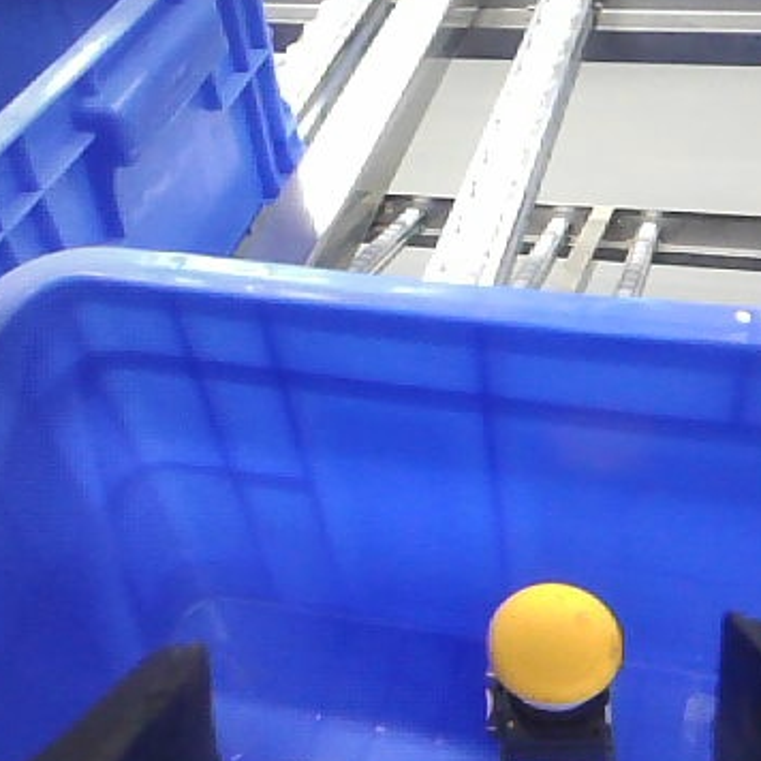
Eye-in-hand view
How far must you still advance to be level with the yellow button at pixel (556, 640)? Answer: 15.3 cm
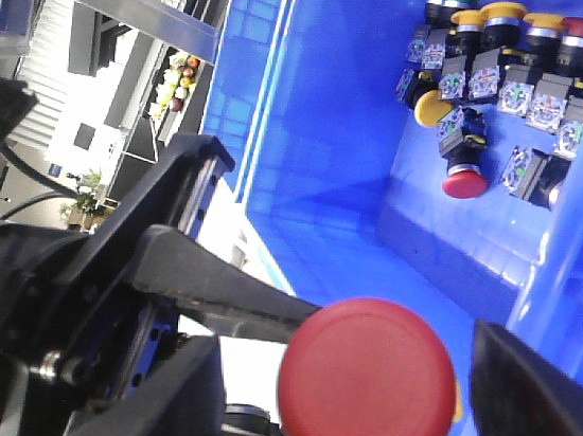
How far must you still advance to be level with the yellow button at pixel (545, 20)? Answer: 28.9 cm
